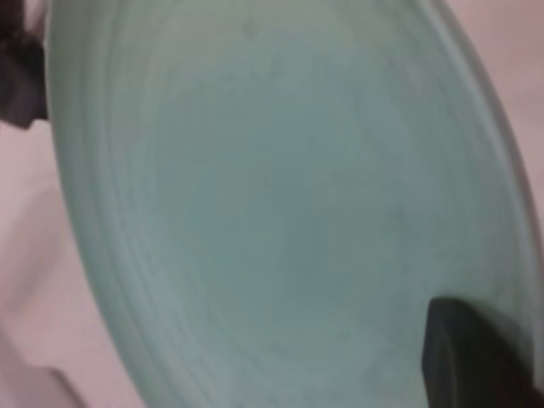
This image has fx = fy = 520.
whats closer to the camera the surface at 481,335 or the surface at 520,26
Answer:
the surface at 481,335
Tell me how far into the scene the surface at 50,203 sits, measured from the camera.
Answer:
57.8 cm
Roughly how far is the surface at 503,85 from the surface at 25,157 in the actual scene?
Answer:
55.6 cm
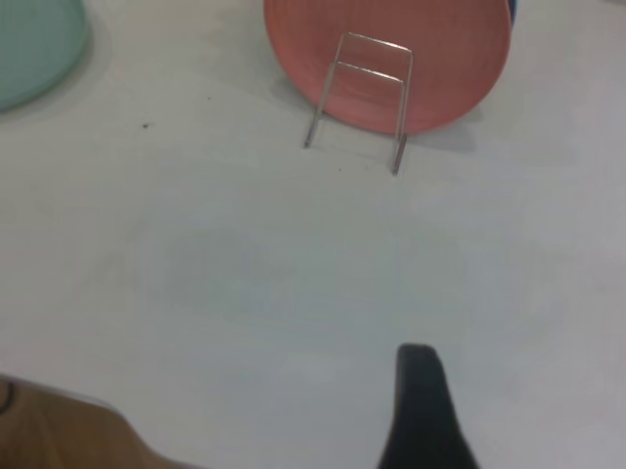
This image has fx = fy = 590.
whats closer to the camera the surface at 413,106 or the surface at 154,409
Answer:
the surface at 154,409
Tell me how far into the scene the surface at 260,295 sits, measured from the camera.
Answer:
46.5 cm
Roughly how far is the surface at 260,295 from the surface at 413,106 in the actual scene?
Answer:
22.6 cm
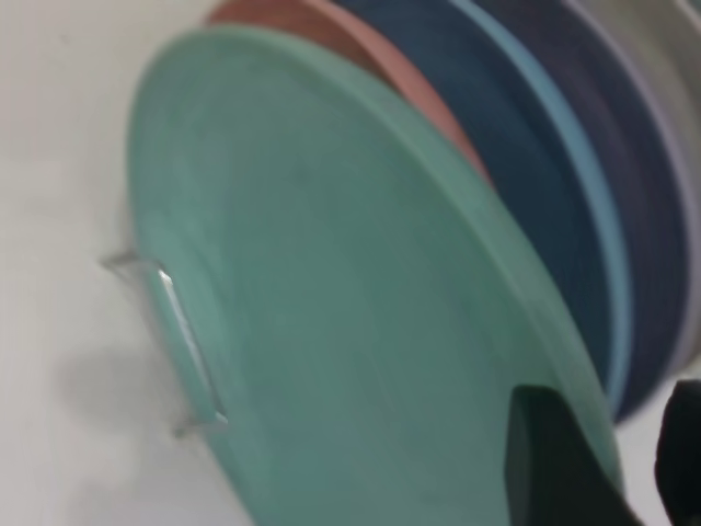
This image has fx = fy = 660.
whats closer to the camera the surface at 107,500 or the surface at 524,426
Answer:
the surface at 524,426
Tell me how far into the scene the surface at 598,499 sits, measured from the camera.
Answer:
8.8 cm
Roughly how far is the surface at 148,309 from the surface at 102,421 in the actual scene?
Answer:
5.6 cm
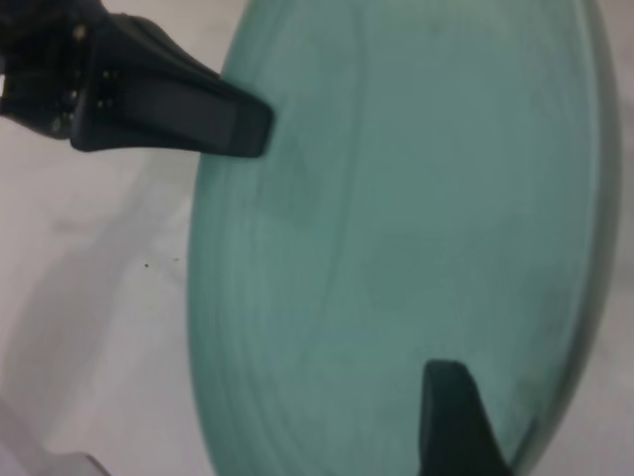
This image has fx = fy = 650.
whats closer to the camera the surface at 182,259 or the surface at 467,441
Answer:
the surface at 467,441
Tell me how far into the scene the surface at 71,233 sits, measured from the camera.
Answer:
55.4 cm
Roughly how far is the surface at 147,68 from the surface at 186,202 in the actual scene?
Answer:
21.4 cm
